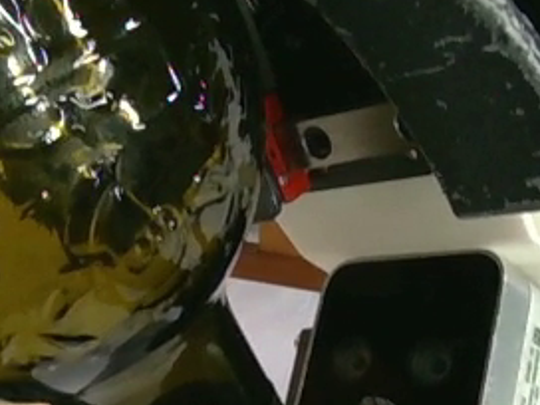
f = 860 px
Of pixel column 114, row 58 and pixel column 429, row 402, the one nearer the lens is pixel column 114, row 58.
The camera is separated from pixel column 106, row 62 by 9 centimetres.
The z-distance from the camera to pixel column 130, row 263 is 10 centimetres.
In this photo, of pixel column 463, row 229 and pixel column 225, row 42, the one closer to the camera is pixel column 225, row 42.
